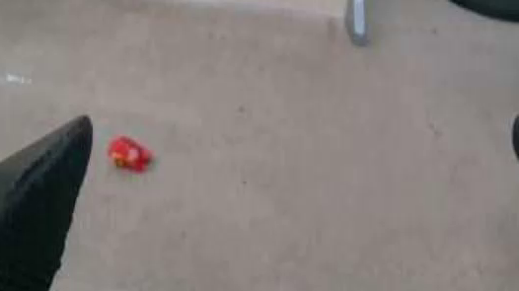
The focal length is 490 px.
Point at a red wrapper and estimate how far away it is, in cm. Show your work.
Position in the image: (129, 154)
Edge pixels: (109, 145), (149, 165)
Size in pixels = sqrt((149 - 109)**2 + (165 - 145)**2) = 45 px
True size ~ 7.0 cm
Distance from the camera = focal length * true size / size in pixels = 490 * 7.0 / 45 = 76.2 cm
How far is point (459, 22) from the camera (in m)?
1.390
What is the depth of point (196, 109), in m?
0.939
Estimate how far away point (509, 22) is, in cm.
142.9
